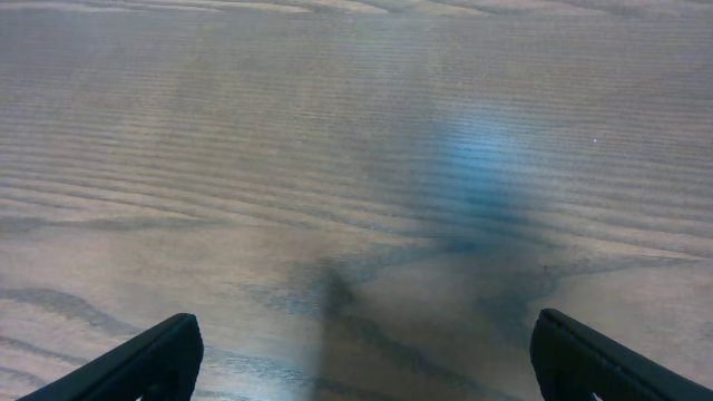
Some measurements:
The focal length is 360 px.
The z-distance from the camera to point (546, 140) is 0.215 m.
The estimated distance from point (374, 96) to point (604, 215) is 0.152 m.
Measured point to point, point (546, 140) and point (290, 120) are 0.160 m apart.
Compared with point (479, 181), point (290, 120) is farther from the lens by 0.031 m.
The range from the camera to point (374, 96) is 0.241 m.
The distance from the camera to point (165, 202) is 0.219 m.
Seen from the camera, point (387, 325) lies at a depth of 0.177 m.
